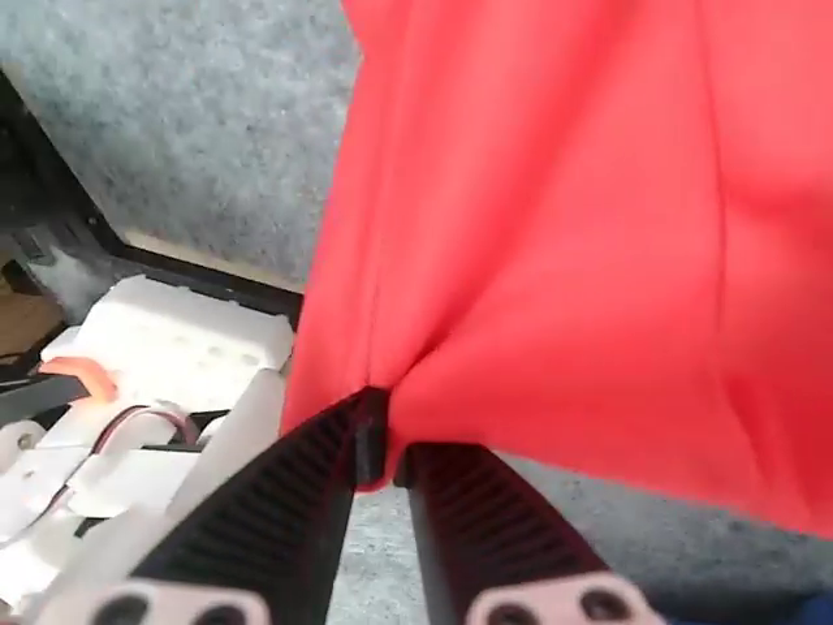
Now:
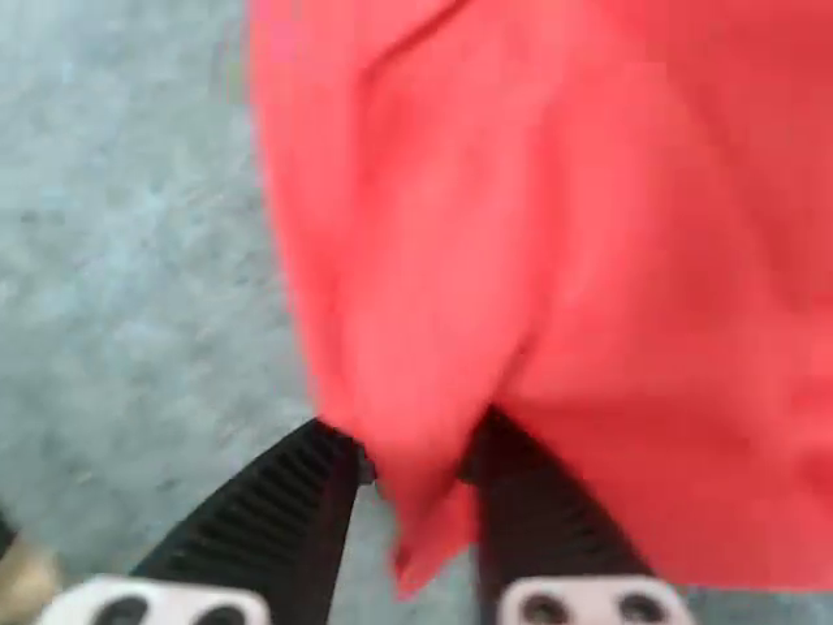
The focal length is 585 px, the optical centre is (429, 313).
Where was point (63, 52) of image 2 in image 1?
out of view
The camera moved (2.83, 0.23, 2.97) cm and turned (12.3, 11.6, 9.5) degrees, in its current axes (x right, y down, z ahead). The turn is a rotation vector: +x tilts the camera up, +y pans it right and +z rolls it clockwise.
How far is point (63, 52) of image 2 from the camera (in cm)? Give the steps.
In image 1: out of view, so can't triangulate
Depth by eye ≈ 9.3 cm
